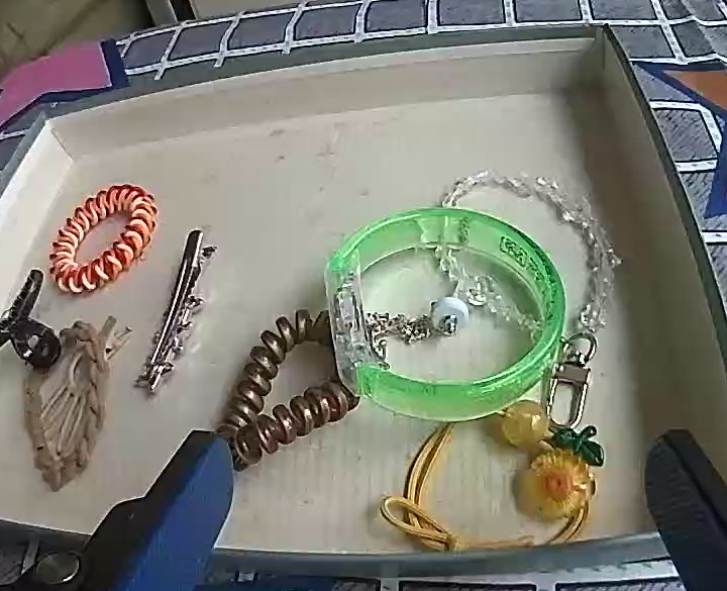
**Question:** How much greater is the camera distance to the tan braided clip seen at [66, 406] than to the shallow white tray seen at [676, 221]? Round it. Reply in plain English.
**Answer:** By about 0.04 meters.

**Question:** camera to the silver clip seen at [177, 310] distance pls
Round it. Reply in plain English.
**Answer:** About 0.22 meters from the camera.

**Question:** Quick one: depth of the point at [34, 360]? Round it. Reply in plain English.
**Answer:** The point at [34, 360] sits about 0.22 meters away.

